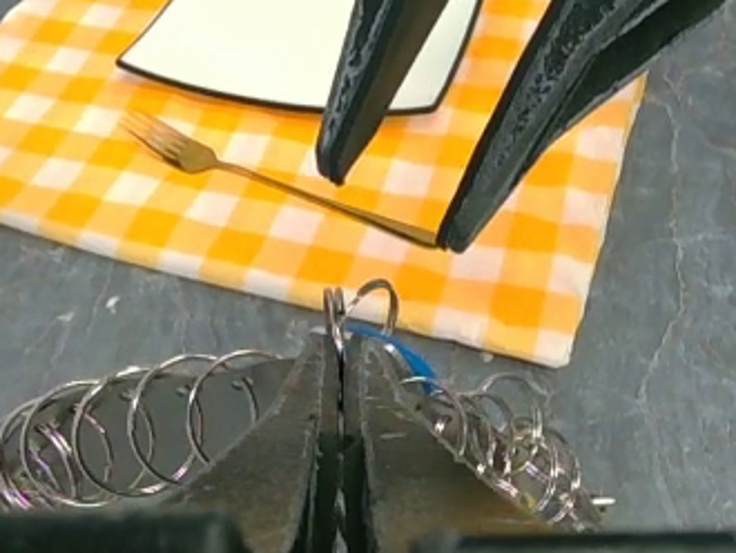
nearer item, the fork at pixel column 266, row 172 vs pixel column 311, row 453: Pixel column 311, row 453
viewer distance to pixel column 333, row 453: 0.10 m
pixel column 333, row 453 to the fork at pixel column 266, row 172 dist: 0.43 m
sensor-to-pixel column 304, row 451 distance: 0.10 m
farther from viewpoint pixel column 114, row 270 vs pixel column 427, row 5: Pixel column 114, row 270
